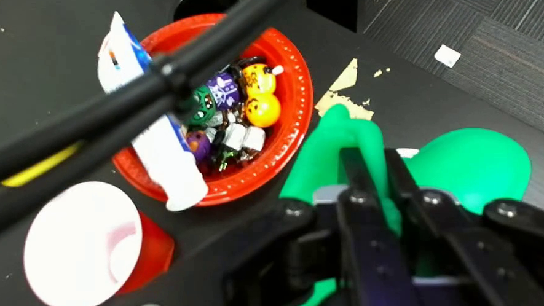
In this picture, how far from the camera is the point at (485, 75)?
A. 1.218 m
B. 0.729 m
A
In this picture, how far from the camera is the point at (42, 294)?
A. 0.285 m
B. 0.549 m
A
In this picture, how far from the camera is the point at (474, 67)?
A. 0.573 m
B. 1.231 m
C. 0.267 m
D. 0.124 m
B
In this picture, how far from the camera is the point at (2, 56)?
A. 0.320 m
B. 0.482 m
B
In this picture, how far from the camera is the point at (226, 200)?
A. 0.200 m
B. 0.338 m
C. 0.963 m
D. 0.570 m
B
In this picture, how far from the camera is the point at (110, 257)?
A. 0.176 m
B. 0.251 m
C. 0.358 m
C
